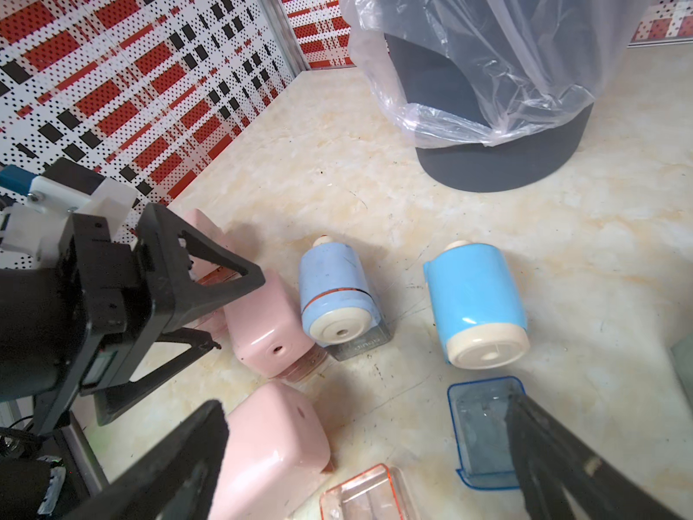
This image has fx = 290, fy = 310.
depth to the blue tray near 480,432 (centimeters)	20.8
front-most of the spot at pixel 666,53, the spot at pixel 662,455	spot at pixel 662,455
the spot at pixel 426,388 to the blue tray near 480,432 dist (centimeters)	4.7
